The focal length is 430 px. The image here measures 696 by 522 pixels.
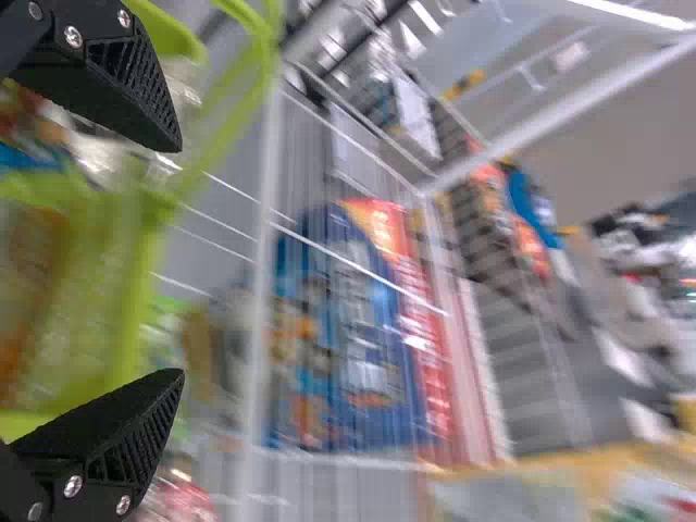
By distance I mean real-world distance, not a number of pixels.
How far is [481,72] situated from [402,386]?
2.201m

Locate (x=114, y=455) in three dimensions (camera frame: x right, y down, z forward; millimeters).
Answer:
(-57, 47, 102)

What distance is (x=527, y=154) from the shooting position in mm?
1942

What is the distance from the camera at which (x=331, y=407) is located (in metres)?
0.398

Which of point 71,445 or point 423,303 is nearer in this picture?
point 71,445

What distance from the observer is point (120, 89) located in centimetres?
12.0

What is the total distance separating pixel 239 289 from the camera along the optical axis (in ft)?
1.625

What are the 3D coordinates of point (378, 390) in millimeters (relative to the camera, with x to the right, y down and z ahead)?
(24, 124, 399)

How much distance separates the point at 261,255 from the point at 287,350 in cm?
16.8

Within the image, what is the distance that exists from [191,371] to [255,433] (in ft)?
0.948

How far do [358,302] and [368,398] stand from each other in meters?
0.093

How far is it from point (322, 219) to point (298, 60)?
0.164 meters

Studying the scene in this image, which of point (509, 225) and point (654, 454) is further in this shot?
point (509, 225)

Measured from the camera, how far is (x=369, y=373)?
404 mm

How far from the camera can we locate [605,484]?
0.264 metres

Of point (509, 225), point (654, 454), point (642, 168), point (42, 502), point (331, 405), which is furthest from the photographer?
point (642, 168)

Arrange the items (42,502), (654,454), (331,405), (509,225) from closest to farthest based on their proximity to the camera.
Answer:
(42,502) → (654,454) → (331,405) → (509,225)

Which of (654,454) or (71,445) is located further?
(654,454)

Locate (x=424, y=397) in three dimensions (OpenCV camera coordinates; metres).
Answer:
(0.070, 0.135, 0.415)

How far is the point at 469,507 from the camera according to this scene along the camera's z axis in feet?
1.002

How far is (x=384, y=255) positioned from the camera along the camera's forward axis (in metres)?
0.465

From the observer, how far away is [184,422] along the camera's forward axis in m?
0.484

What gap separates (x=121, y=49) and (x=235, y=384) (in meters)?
0.381
